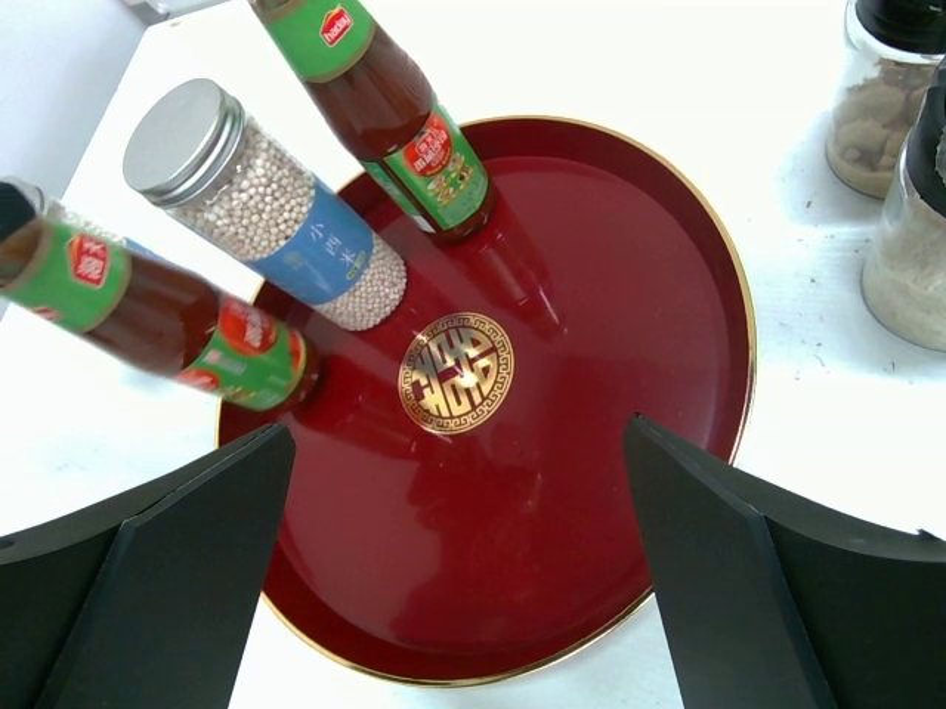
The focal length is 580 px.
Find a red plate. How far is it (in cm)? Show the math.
Location: (458, 547)
Edges: (500, 120), (514, 674)
Apparent span = √((514 - 500)² + (674 - 120)²) = 554 px
Actual span ≈ 28.7 cm
Distance from the camera = focal length × actual span / apparent span = 580 × 28.7 / 554 = 30.0 cm
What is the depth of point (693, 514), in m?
0.10
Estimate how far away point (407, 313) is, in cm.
34.7
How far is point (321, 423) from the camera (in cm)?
34.7
